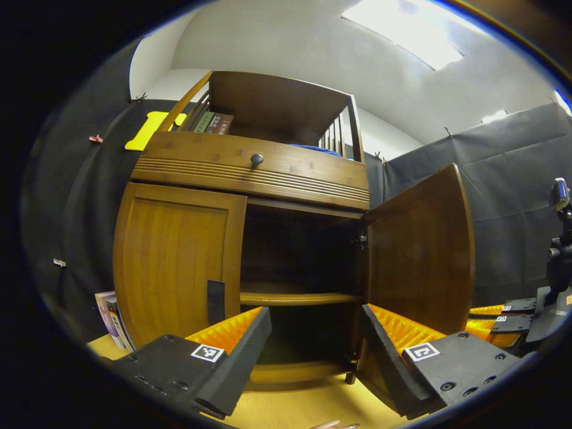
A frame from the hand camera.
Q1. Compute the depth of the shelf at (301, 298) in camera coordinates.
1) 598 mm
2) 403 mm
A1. 2

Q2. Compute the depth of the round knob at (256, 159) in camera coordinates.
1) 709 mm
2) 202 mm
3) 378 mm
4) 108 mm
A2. 3

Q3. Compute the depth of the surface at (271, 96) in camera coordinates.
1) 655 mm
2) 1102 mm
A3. 1

